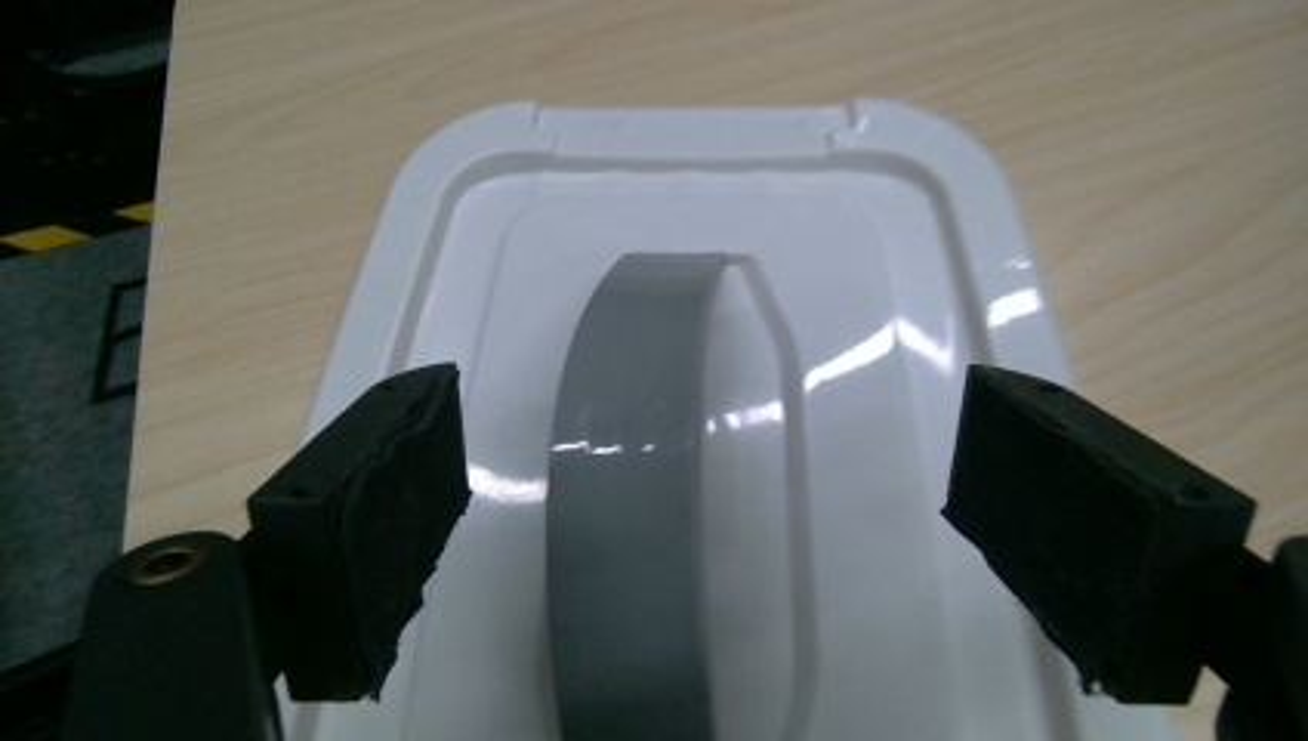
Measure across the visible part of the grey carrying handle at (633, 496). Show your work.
Real span ~ 2.3 cm
Edge pixels: (550, 494), (698, 499)
Span in pixels = sqrt((698 - 550)**2 + (499 - 494)**2) = 148 px
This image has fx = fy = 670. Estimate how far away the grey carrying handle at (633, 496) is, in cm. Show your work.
Depth = focal length * real span / span in pixels = 670 * 2.3 / 148 = 10.4 cm
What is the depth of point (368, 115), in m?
0.220
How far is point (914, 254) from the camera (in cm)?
17.6
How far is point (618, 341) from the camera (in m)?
0.122
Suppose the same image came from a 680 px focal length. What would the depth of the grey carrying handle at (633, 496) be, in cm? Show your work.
Depth = focal length * real span / span in pixels = 680 * 2.3 / 148 = 10.6 cm
